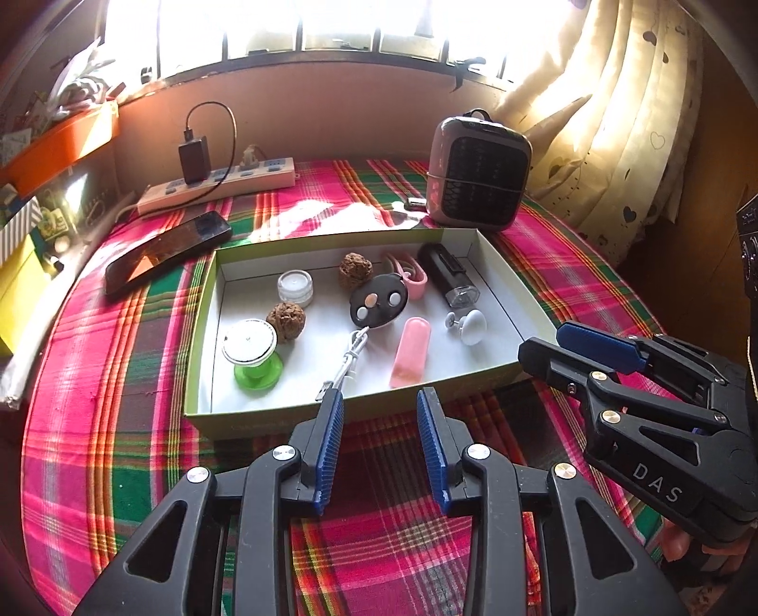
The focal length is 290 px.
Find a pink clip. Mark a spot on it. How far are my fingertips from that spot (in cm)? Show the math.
Where the fingertips would meet: at (378, 398), depth ≈ 13.1 cm
Pink clip: at (409, 364), depth ≈ 17.0 cm
Forward = object depth - fingertip depth = 17.0 - 13.1 = 3.9 cm
Right of the fingertips ≈ 1.8 cm
Down from the fingertips ≈ -1.0 cm
Distance = sqrt(forward^2 + right^2 + down^2) = sqrt(3.9^2 + 1.8^2 + (-1.0)^2) = 4.4 cm
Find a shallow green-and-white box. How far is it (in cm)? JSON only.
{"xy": [240, 279], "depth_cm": 23.5}
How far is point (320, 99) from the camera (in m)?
0.410
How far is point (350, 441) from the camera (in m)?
0.159
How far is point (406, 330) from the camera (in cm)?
18.3
